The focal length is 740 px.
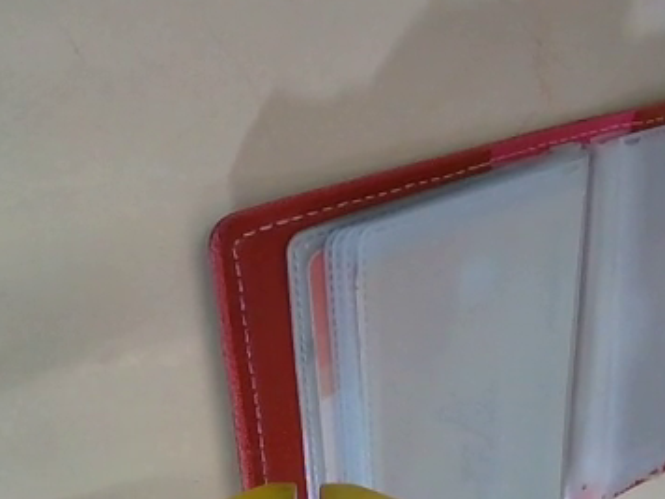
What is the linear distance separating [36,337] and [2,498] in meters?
0.027

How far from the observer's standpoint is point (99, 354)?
0.111 m

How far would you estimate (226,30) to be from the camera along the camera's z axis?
0.353 ft

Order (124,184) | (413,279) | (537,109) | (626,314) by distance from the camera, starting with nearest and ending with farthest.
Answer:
(124,184), (413,279), (537,109), (626,314)

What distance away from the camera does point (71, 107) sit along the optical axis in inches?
3.87

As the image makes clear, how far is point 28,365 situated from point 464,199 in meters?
0.076

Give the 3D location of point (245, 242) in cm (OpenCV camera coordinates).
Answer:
(-1.4, -0.1, 11.4)

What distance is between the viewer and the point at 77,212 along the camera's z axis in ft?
0.338

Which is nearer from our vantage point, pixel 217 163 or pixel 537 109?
pixel 217 163

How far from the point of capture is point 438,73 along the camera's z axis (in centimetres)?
13.2

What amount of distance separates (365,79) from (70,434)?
0.074 m

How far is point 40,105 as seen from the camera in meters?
0.096

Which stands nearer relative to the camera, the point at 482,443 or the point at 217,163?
the point at 217,163

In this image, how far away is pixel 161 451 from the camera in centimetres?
12.3

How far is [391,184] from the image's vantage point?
130 mm

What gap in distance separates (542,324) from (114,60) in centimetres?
9.7

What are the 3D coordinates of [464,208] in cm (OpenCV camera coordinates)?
(2.3, -0.7, 12.9)

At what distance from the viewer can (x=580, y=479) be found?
0.183 metres

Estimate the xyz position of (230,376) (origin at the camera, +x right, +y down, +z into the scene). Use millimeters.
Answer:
(-17, 21, 121)

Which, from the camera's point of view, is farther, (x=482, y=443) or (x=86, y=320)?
(x=482, y=443)

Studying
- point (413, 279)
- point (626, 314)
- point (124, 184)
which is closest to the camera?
point (124, 184)

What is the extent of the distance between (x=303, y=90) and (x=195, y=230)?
0.028 metres
